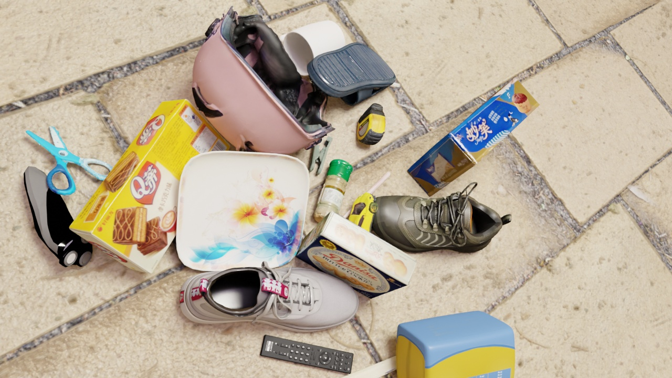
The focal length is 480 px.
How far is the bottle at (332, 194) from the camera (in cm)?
80.9
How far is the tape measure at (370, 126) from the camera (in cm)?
86.4
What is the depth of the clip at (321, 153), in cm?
83.9
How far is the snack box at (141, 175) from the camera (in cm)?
68.6
